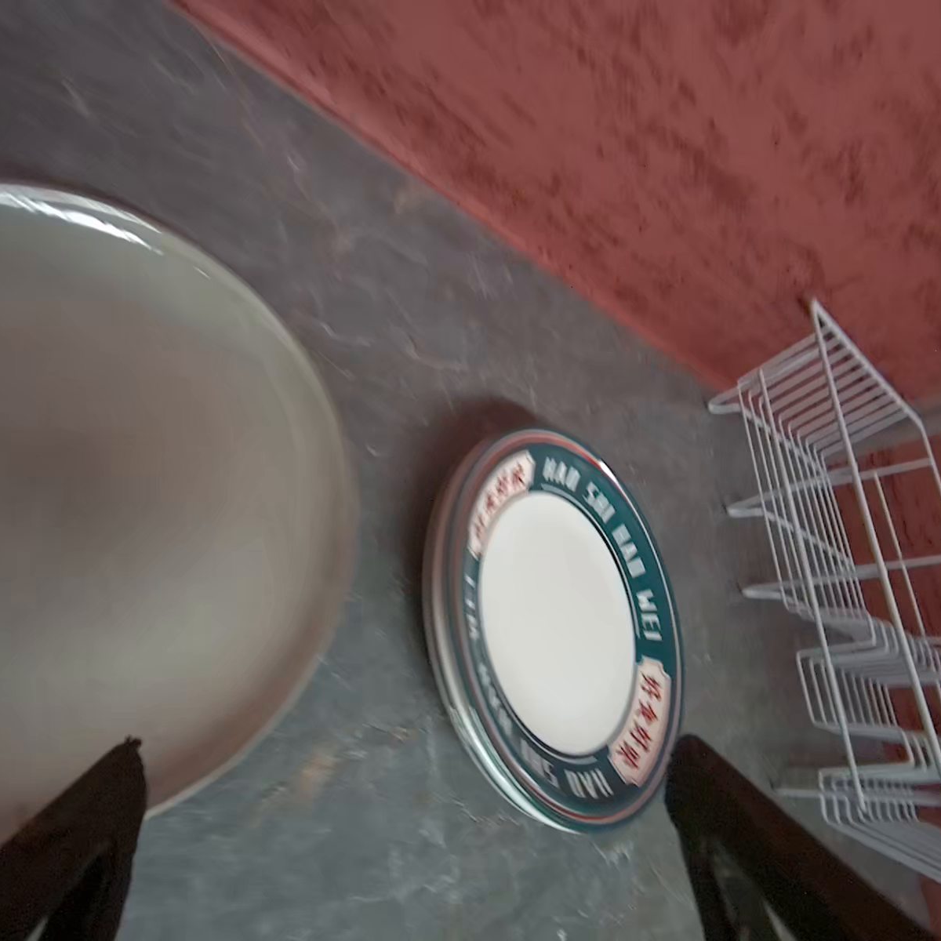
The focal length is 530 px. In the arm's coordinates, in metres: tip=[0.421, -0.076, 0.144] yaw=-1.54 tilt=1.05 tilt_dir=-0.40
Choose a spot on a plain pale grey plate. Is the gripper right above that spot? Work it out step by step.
Plain pale grey plate: pixel (7, 481)
Where the gripper would land: (203, 758)
Offset right in the picture ~ -0.075 m
Offset up in the picture ~ 0.082 m
Picture right, in the arm's axes = (cos(yaw), sin(yaw)) = (cos(-1.54), sin(-1.54)) = (0.031, -1.000)
Picture up, in the arm's axes = (-sin(yaw), cos(yaw)) = (1.000, 0.031)
Move = offset right * picture right + offset up * picture up = -0.075 * (0.031, -1.000) + 0.082 * (1.000, 0.031) = (0.080, 0.078) m
Goal = tip + move = (0.421, -0.076) + (0.080, 0.078) = (0.501, 0.002) m
Distance to move = sqrt(0.080**2 + 0.078**2) = 0.112 m
Lined up (within 0.02 m)? 0.112 >= 0.02, so no
